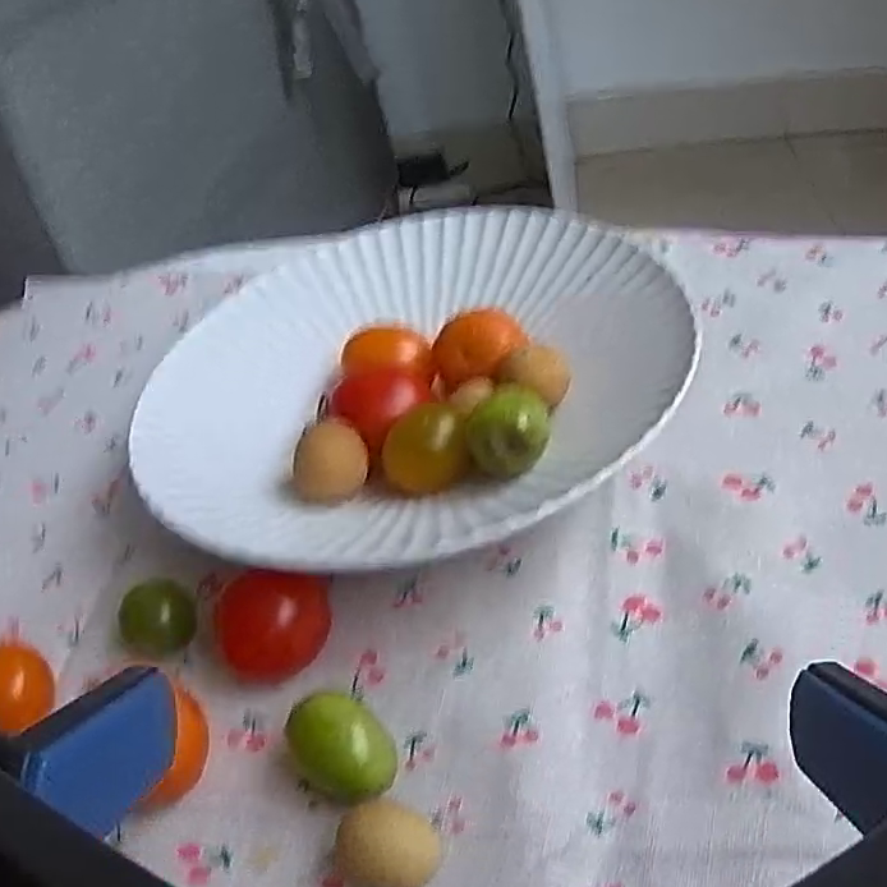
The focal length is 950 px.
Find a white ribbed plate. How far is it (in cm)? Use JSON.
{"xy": [237, 467], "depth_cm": 33.5}
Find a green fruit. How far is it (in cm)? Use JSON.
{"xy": [341, 744], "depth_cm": 24.2}
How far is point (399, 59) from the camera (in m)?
1.244
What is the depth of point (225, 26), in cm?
73.8
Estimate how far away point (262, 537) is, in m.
0.287
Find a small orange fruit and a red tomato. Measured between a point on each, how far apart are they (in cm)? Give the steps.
Small orange fruit: pixel (13, 686), depth ≈ 27.8 cm
Red tomato: pixel (271, 623), depth ≈ 27.7 cm
Gap across the image ≈ 9.4 cm
Depth gap = 27.8 − 27.7 = 0.1 cm
Straight-line distance = √(gap across the image² + depth gap²) = √(9.4² + 0.1²) = 9.4 cm
